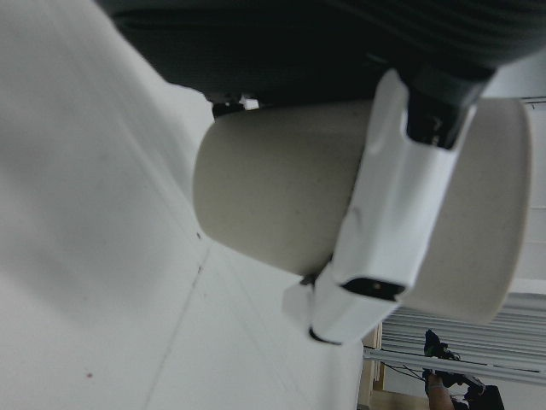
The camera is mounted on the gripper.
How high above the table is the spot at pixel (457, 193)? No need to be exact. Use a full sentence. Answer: Measured up from the table, the spot at pixel (457, 193) is at 18 centimeters.
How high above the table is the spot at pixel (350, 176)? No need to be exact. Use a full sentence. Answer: Measured up from the table, the spot at pixel (350, 176) is at 16 centimeters.
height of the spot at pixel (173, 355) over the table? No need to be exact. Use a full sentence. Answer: The spot at pixel (173, 355) is 0 centimeters above the table.
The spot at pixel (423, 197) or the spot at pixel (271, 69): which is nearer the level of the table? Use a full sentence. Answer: Of the spot at pixel (423, 197) and the spot at pixel (271, 69), the spot at pixel (271, 69) is lower.
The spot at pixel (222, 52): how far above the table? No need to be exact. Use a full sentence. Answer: The spot at pixel (222, 52) is 14 centimeters above the table.
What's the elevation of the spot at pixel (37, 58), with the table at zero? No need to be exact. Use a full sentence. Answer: The spot at pixel (37, 58) is 0 centimeters above the table.
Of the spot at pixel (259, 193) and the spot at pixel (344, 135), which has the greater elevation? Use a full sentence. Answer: The one that's higher is the spot at pixel (344, 135).
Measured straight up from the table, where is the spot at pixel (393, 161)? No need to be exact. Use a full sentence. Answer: Measured up from the table, the spot at pixel (393, 161) is at 17 centimeters.
